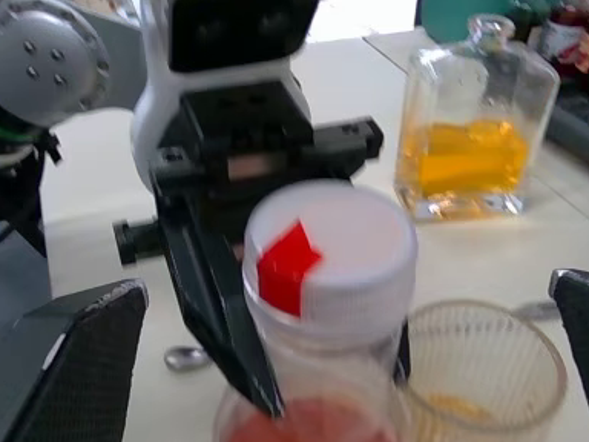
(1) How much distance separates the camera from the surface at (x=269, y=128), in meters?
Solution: 0.19 m
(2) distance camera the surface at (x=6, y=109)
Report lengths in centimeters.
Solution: 28 cm
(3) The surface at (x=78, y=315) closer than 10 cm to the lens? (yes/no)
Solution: yes
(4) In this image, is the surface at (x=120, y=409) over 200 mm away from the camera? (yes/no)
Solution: no
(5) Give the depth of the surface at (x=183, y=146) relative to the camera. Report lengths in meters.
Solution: 0.19 m
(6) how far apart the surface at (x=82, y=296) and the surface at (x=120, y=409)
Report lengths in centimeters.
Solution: 2 cm
